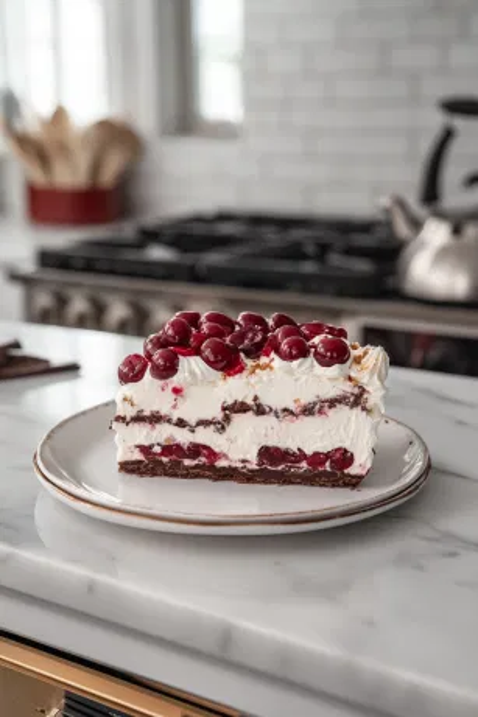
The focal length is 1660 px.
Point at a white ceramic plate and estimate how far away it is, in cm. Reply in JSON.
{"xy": [218, 503], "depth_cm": 96.3}
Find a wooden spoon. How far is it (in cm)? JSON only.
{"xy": [119, 156], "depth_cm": 231.4}
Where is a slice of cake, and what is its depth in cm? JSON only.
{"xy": [249, 402], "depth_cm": 99.6}
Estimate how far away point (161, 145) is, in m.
2.37
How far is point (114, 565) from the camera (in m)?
0.91
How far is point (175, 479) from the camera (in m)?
1.00
